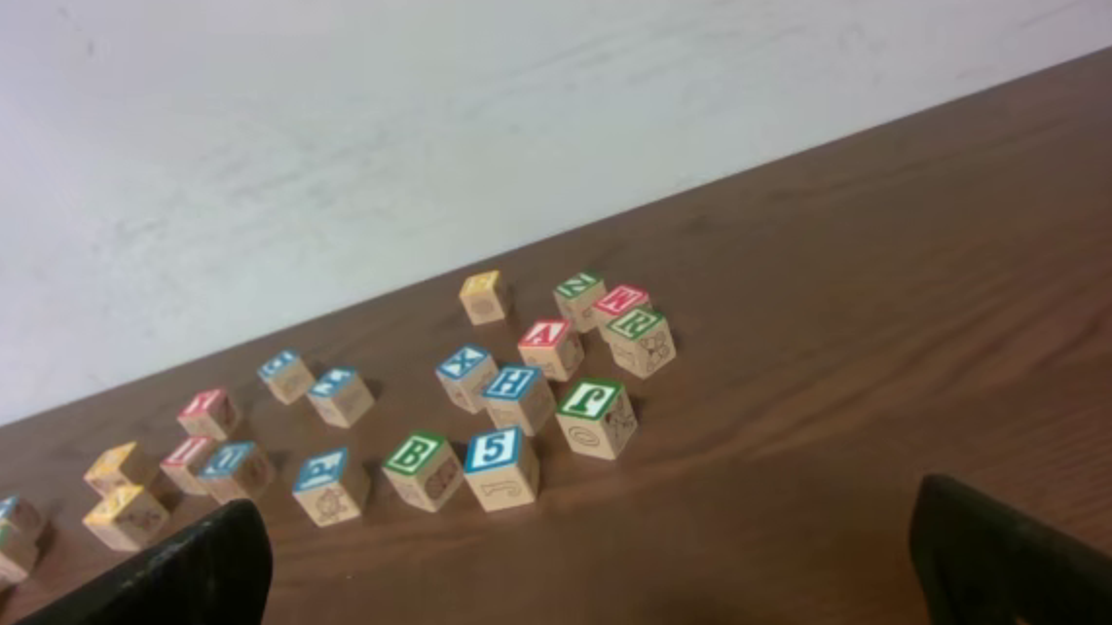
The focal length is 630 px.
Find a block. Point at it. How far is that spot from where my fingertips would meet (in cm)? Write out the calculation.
Where the fingertips would meet: at (573, 548), depth ~ 9.5 cm
Block: at (421, 466), depth ~ 34.4 cm
Ahead = object depth - fingertip depth = 34.4 - 9.5 = 24.9 cm
Right of the fingertips ~ -8.3 cm
Down from the fingertips ~ 4.7 cm
Total distance = sqrt(ahead**2 + right**2 + down**2) = sqrt(24.9**2 + (-8.3)**2 + 4.7**2) = 26.7 cm
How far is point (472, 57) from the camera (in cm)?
53.8
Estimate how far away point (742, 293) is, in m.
0.436
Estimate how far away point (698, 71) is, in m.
0.556
